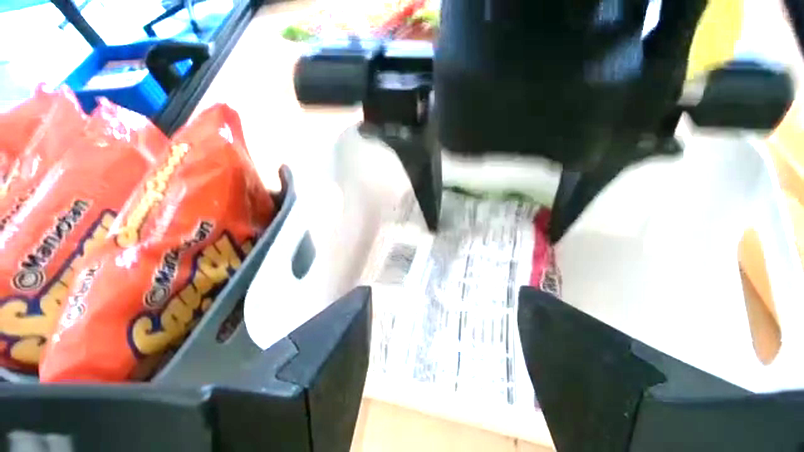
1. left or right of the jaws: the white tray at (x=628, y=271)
right
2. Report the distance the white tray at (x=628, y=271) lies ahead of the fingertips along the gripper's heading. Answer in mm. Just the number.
109
